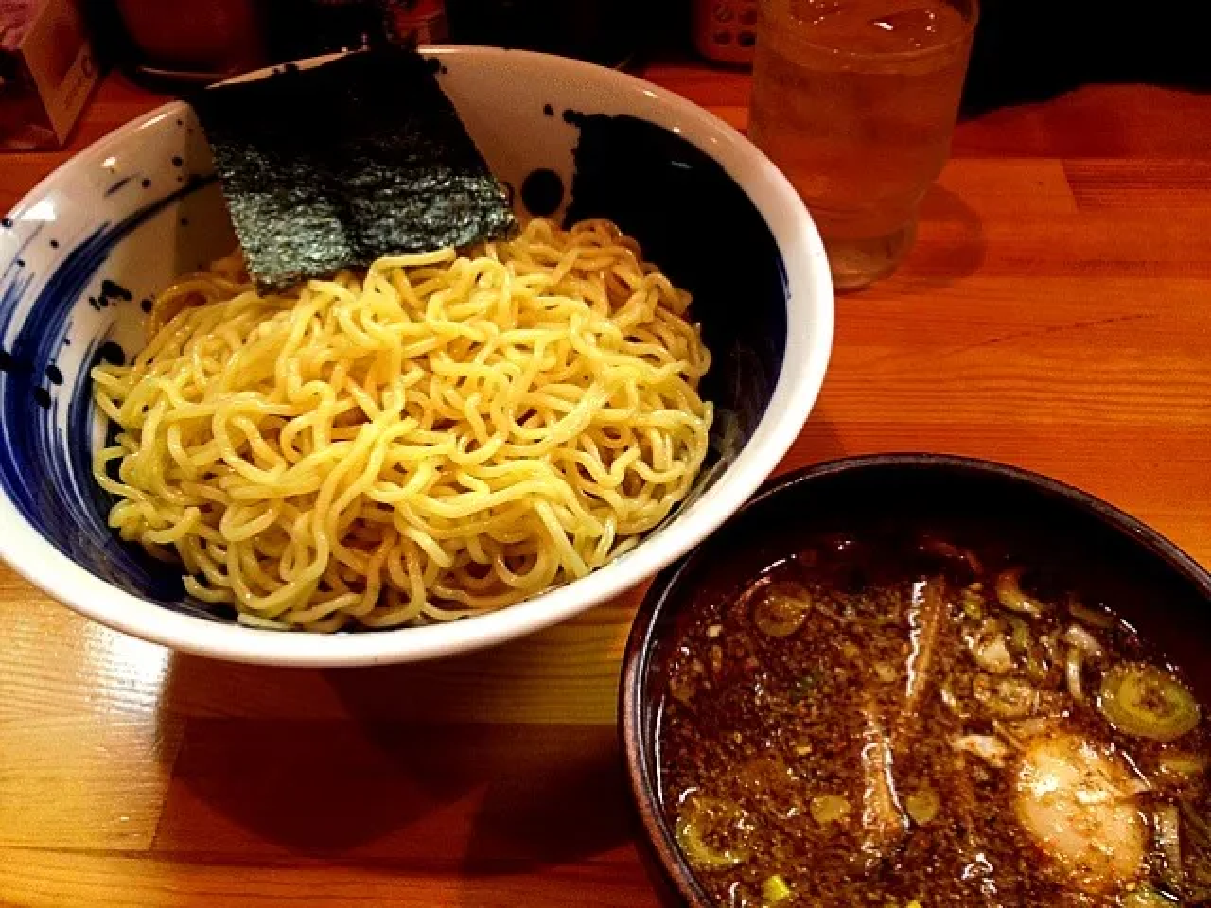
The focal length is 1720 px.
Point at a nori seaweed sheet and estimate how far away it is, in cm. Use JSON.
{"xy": [347, 165], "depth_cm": 47.5}
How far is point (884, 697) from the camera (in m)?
0.397
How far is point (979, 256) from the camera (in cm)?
54.8
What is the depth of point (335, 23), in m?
0.560
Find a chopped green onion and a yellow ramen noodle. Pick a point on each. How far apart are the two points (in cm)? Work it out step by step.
Chopped green onion: at (1147, 702), depth: about 39.2 cm
Yellow ramen noodle: at (405, 430), depth: about 42.4 cm
Gap in the image plane: about 18.3 cm
Depth gap = 42.4 - 39.2 = 3.2 cm
Straight-line distance = sqrt(gap in the image plane^2 + depth gap^2) = sqrt(18.3^2 + 3.2^2) = 18.6 cm
